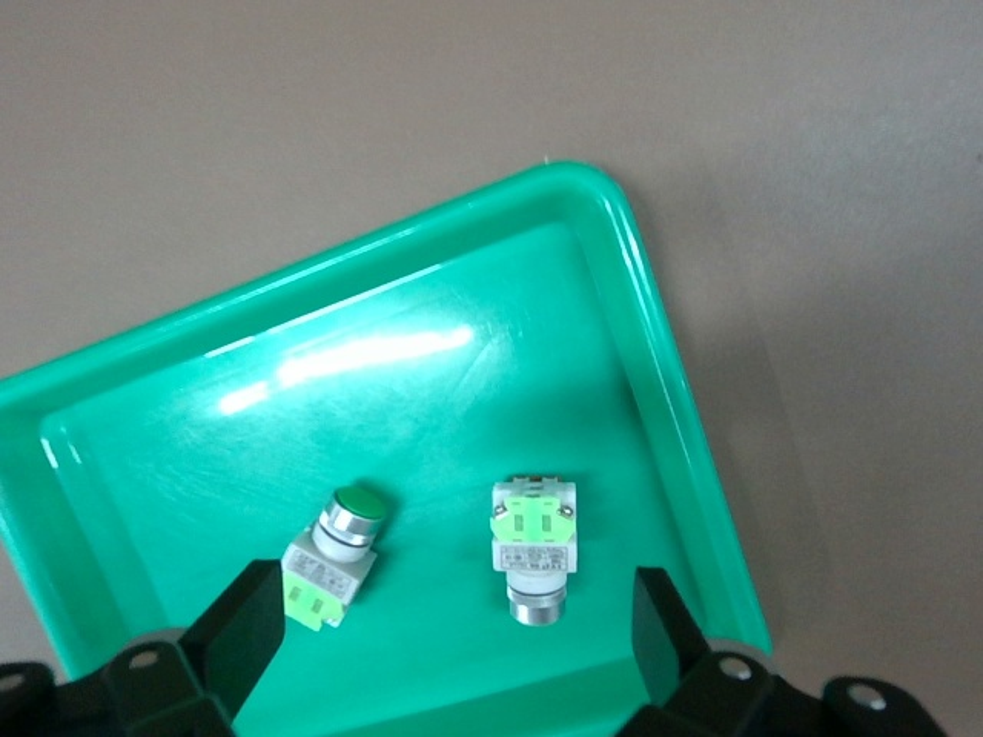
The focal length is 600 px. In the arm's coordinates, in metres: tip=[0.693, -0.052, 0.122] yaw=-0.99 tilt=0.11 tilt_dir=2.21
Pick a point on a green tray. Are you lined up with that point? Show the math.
Green tray: pixel (483, 341)
Spot straight below the gripper: (497, 493)
Offset right in the picture ≈ -0.007 m
Offset up in the picture ≈ 0.067 m
Picture right, in the arm's axes = (cos(yaw), sin(yaw)) = (cos(-0.99), sin(-0.99)) = (0.549, -0.836)
Picture up, in the arm's axes = (-sin(yaw), cos(yaw)) = (0.836, 0.549)
Move = offset right * picture right + offset up * picture up = -0.007 * (0.549, -0.836) + 0.067 * (0.836, 0.549) = (0.052, 0.043) m
Target = tip + move = (0.693, -0.052) + (0.052, 0.043) = (0.745, -0.009) m
Distance to move = sqrt(0.052^2 + 0.043^2) = 0.067 m
Lined up (within 0.02 m)? 0.067 >= 0.02, so no
